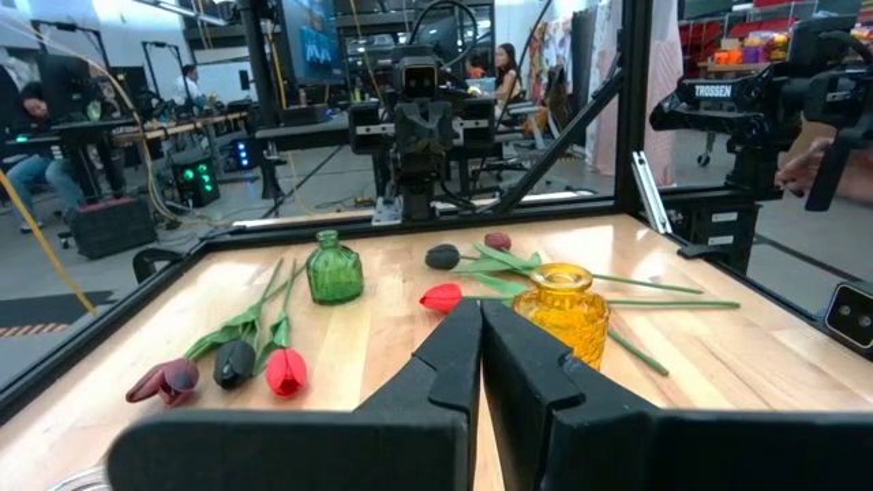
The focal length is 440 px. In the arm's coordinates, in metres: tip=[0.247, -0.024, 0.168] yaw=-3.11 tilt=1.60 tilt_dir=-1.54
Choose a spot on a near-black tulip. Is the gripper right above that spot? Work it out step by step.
Near-black tulip: at (235, 356)
Spot straight below the gripper: below the picture
Offset right in the picture ≈ -0.209 m
Offset up in the picture ≈ 0.246 m
Picture right, in the arm's axes = (cos(yaw), sin(yaw)) = (cos(-3.11), sin(-3.11)) = (-1.000, -0.032)
Picture up, in the arm's axes = (-sin(yaw), cos(yaw)) = (0.032, -1.000)
Move = offset right × picture right + offset up × picture up = -0.209 × (-1.000, -0.032) + 0.246 × (0.032, -1.000) = (0.217, -0.239) m
Goal = tip + move = (0.247, -0.024) + (0.217, -0.239) = (0.464, -0.263) m
Length of the move = √(0.217² + (-0.239)²) = 0.323 m
Lined up (within 0.02 m)? 0.323 ≥ 0.02, so no
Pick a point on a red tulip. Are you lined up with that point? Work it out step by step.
Red tulip: at (287, 366)
Spot straight below the gripper: below the picture
Offset right in the picture ≈ -0.156 m
Offset up in the picture ≈ 0.227 m
Picture right, in the arm's axes = (cos(yaw), sin(yaw)) = (cos(-3.11), sin(-3.11)) = (-1.000, -0.032)
Picture up, in the arm's axes = (-sin(yaw), cos(yaw)) = (0.032, -1.000)
Move = offset right × picture right + offset up × picture up = -0.156 × (-1.000, -0.032) + 0.227 × (0.032, -1.000) = (0.163, -0.222) m
Goal = tip + move = (0.247, -0.024) + (0.163, -0.222) = (0.410, -0.246) m
Length of the move = √(0.163² + (-0.222)²) = 0.275 m
Lined up (within 0.02 m)? 0.275 ≥ 0.02, so no
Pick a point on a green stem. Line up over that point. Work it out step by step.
Green stem: at (664, 373)
Spot straight below the gripper: below the picture
Offset right in the picture ≈ 0.162 m
Offset up in the picture ≈ 0.220 m
Picture right, in the arm's axes = (cos(yaw), sin(yaw)) = (cos(-3.11), sin(-3.11)) = (-1.000, -0.032)
Picture up, in the arm's axes = (-sin(yaw), cos(yaw)) = (0.032, -1.000)
Move = offset right × picture right + offset up × picture up = 0.162 × (-1.000, -0.032) + 0.220 × (0.032, -1.000) = (-0.155, -0.225) m
Goal = tip + move = (0.247, -0.024) + (-0.155, -0.225) = (0.092, -0.249) m
Length of the move = √((-0.155)² + (-0.225)²) = 0.273 m
Lined up before moving (within 0.02 m)? 0.273 ≥ 0.02, so no
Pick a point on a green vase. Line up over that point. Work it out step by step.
Green vase: at (334, 273)
Spot straight below the gripper: below the picture
Offset right in the picture ≈ -0.149 m
Offset up in the picture ≈ 0.391 m
Picture right, in the arm's axes = (cos(yaw), sin(yaw)) = (cos(-3.11), sin(-3.11)) = (-1.000, -0.032)
Picture up, in the arm's axes = (-sin(yaw), cos(yaw)) = (0.032, -1.000)
Move = offset right × picture right + offset up × picture up = -0.149 × (-1.000, -0.032) + 0.391 × (0.032, -1.000) = (0.162, -0.386) m
Goal = tip + move = (0.247, -0.024) + (0.162, -0.386) = (0.409, -0.410) m
Length of the move = √(0.162² + (-0.386)²) = 0.419 m
Lined up before moving (within 0.02 m)? 0.419 ≥ 0.02, so no
